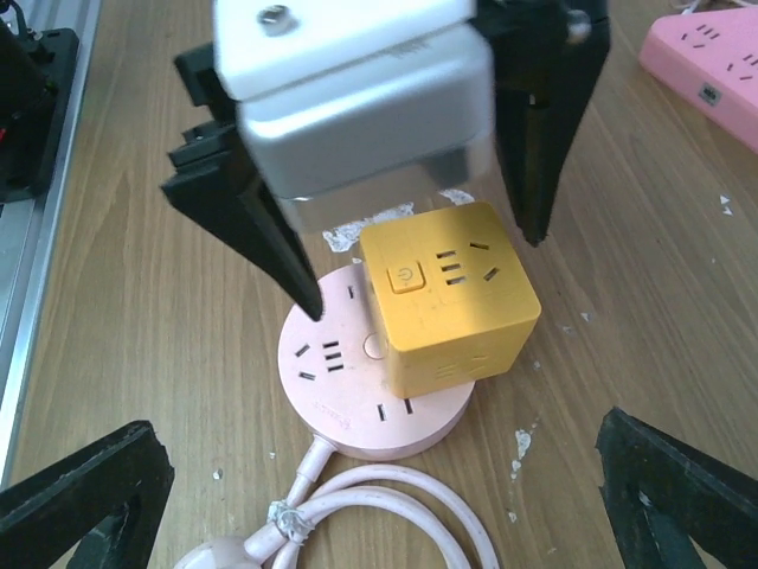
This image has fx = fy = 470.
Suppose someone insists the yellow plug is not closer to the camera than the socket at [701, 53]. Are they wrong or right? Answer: wrong
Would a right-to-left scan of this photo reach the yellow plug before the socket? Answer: no
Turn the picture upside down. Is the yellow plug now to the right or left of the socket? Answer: right
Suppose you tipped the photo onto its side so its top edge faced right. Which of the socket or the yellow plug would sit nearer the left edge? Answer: the yellow plug
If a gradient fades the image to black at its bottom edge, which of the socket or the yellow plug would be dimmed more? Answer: the yellow plug
